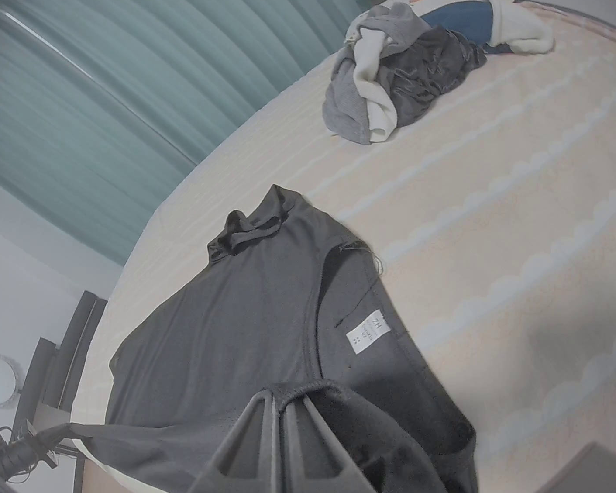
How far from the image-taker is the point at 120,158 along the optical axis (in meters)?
1.33

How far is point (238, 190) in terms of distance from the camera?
1.643 feet

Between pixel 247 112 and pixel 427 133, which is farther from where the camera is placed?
pixel 247 112

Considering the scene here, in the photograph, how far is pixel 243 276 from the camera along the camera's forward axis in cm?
28.4

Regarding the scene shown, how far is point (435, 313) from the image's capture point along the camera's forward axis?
14.5 cm

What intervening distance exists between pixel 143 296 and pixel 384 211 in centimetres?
62.0

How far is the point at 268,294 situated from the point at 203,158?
160.7 centimetres

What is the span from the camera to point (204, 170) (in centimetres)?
99.5

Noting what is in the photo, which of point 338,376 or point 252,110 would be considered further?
point 252,110

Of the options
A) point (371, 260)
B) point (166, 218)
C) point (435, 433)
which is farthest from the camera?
point (166, 218)

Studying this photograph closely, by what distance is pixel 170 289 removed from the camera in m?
0.41

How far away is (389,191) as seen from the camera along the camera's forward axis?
0.782 feet

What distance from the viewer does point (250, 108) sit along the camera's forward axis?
1.35 meters

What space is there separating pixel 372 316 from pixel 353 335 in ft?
0.07

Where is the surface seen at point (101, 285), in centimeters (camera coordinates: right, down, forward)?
(-216.9, 35.8, 177.8)

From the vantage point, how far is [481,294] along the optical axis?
134 millimetres

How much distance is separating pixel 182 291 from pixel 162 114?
4.960 feet

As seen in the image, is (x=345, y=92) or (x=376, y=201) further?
(x=345, y=92)

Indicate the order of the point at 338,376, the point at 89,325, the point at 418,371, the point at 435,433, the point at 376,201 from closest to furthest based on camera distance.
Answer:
the point at 435,433 < the point at 418,371 < the point at 338,376 < the point at 376,201 < the point at 89,325

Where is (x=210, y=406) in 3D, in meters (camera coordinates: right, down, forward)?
(-0.100, 0.169, 0.190)

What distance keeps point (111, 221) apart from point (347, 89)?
7.582ft

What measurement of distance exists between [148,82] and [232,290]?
1.65 metres

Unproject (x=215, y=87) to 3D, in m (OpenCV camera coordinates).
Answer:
(-0.547, -1.030, 1.216)
